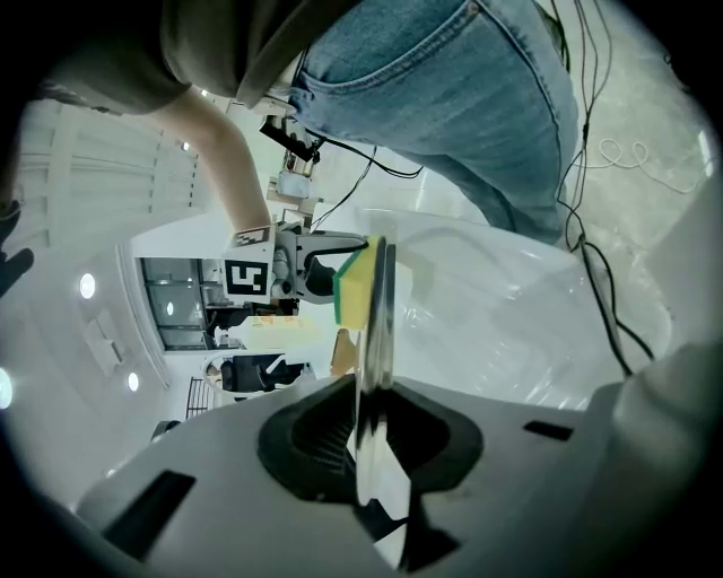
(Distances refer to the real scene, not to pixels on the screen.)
| Distance (point (372,245), point (234,270)) | 0.180m |
| Distance (point (490,298), point (468,311)) | 0.030m |
| Distance (point (411,392), point (264,280)) | 0.194m |
| distance from camera to point (234,270) | 0.171m |
| depth to point (360,395) | 0.088m |
| viewer distance to point (264,280) | 0.191m |
